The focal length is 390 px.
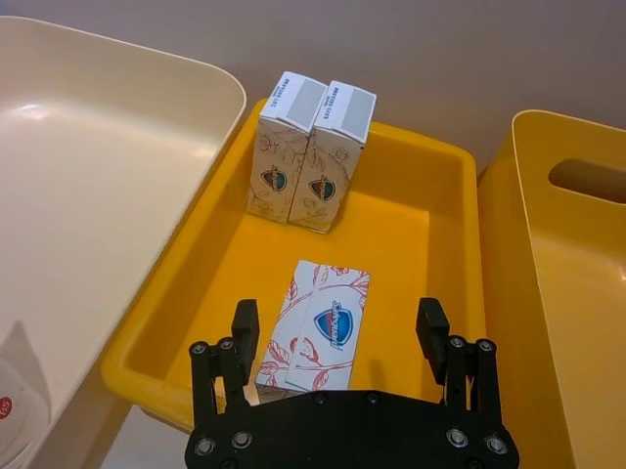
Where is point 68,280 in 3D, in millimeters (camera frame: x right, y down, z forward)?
(-170, 32, 264)

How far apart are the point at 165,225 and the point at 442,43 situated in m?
0.245

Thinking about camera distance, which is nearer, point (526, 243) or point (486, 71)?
point (526, 243)

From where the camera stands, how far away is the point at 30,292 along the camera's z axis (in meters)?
0.254

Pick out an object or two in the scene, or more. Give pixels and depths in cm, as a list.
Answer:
- small yellow tray [430,209]: 34.7 cm
- small white carton [318,327]: 15.8 cm

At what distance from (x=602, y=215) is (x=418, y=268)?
167 mm

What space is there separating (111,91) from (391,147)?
25.7 centimetres

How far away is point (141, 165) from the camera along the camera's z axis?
339mm

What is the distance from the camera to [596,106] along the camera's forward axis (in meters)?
0.273

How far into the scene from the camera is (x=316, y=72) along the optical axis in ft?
0.986

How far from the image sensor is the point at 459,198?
28.5cm

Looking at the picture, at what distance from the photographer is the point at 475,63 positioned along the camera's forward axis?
0.883 feet

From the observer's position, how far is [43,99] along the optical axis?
0.357m

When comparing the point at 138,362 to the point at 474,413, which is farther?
the point at 138,362

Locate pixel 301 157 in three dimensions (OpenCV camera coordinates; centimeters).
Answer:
(-0.9, -5.2, 26.0)

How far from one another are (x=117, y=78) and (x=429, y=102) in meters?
0.269

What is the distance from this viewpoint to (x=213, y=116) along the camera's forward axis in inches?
13.42

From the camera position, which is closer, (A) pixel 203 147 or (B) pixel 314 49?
(B) pixel 314 49
